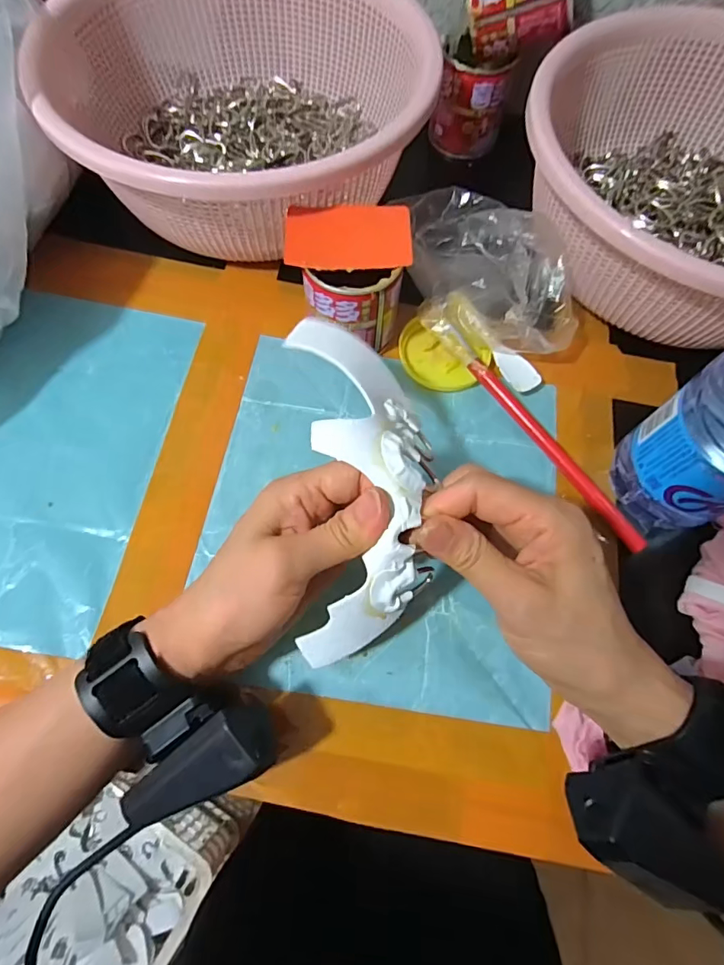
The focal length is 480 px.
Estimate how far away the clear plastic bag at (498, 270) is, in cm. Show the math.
Edge pixels: (408, 270), (567, 272)
Actual size across the view ≈ 11.6 cm
Size in pixels = √((567 - 408)² + (272 - 270)²) = 159 px
Distance from the camera = focal length × actual size / size in pixels = 480 × 11.6 / 159 = 35.0 cm
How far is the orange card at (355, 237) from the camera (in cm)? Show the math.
Edge pixels: (284, 242), (412, 236)
Actual size across the view ≈ 8.2 cm
Size in pixels = √((412 - 284)² + (242 - 236)²) = 128 px
Distance from the camera = focal length × actual size / size in pixels = 480 × 8.2 / 128 = 30.7 cm
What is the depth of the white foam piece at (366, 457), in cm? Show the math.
Edge pixels: (320, 318), (333, 664)
Actual size across the view ≈ 17.2 cm
Size in pixels = √((333 - 320)² + (664 - 318)²) = 346 px
Distance from the camera = focal length × actual size / size in pixels = 480 × 17.2 / 346 = 23.9 cm
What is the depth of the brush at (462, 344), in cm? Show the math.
Edge pixels: (429, 302), (645, 540)
Actual size across the view ≈ 22.2 cm
Size in pixels = √((645 - 429)² + (540 - 302)²) = 321 px
Distance from the camera = focal length × actual size / size in pixels = 480 × 22.2 / 321 = 33.2 cm
